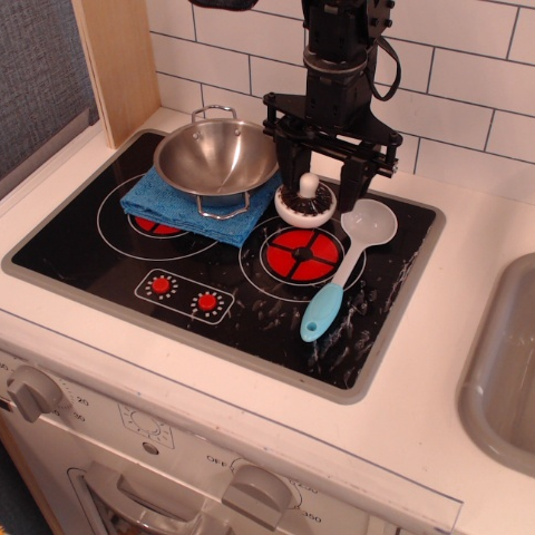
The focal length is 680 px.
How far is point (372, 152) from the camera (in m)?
0.452
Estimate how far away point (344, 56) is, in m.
0.407
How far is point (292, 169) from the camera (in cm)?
48.9
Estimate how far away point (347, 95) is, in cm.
42.8
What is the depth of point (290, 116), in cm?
47.4
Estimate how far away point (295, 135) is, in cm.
47.0
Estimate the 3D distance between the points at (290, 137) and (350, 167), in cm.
4.8
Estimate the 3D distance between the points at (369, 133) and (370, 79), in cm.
3.9
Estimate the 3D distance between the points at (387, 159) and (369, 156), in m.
0.012
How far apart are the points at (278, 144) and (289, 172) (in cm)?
2.3
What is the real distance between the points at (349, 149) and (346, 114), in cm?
2.9
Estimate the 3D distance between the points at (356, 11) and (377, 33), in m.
0.027
